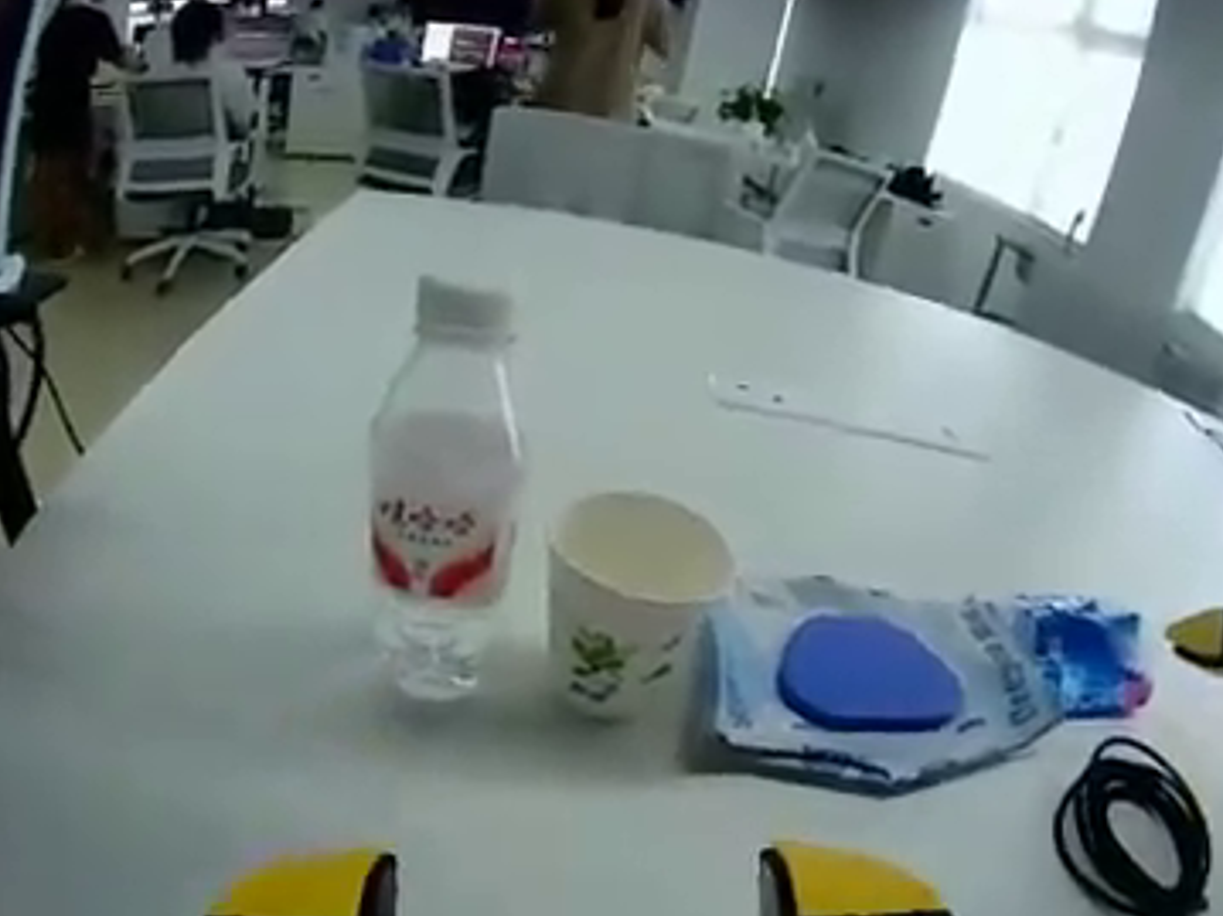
Q1. The paper cup seen at (638,563) — how wide is it in reality? Use a full sentence.
A1. The paper cup seen at (638,563) is approximately 6 centimetres in width.

Q2. The length of the paper cup seen at (638,563) is what? Use a full sentence.
A2. End to end, the paper cup seen at (638,563) spans about 9 centimetres.

Q3. What's the range from the camera to the paper cup seen at (638,563)? Use a full sentence.
A3. From the lens, the paper cup seen at (638,563) is about 28 centimetres away.

